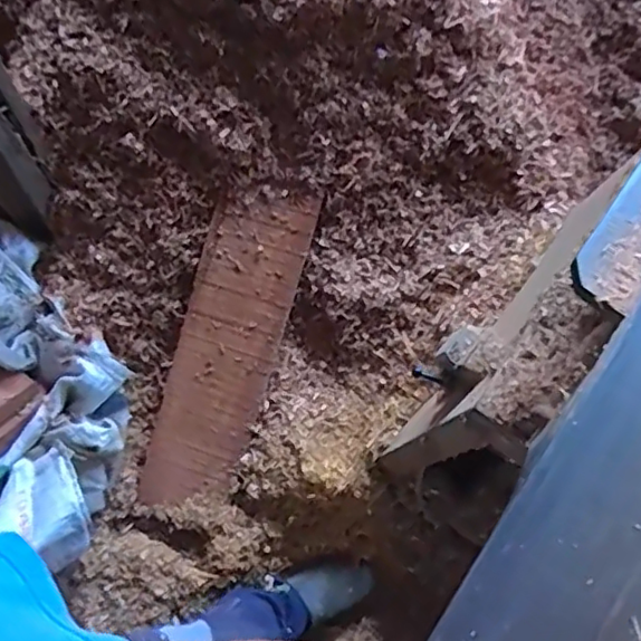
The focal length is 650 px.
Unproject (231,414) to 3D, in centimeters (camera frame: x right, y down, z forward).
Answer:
(-16.6, 17.7, 121.5)

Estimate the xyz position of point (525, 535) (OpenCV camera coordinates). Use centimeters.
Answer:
(17.7, 18.6, 56.1)

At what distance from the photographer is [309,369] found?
1230mm

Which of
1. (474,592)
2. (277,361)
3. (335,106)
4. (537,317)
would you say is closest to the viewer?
(474,592)

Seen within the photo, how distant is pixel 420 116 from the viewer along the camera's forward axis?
1.112 meters

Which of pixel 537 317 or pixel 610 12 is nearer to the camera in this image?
pixel 537 317

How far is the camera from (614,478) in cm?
58.6

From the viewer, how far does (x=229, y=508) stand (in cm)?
124.1

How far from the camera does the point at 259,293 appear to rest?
1.191 m

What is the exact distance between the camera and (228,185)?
3.782ft

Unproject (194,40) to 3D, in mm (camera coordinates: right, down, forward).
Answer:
(-211, -470, 1089)

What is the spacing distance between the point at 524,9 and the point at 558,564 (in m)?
0.976

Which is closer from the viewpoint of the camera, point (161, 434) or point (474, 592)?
point (474, 592)

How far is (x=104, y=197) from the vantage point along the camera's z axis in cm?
119.4

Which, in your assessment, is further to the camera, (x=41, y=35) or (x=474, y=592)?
(x=41, y=35)

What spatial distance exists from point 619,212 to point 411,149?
19.75 inches

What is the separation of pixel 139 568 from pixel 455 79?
106.9cm

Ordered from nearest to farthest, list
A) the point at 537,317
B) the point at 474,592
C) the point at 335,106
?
1. the point at 474,592
2. the point at 537,317
3. the point at 335,106

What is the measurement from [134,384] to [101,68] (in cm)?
58.3

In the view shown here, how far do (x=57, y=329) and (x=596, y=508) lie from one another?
101.2 cm

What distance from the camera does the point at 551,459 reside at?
0.590 meters

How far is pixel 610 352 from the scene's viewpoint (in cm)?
63.3

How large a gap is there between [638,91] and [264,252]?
0.786 metres
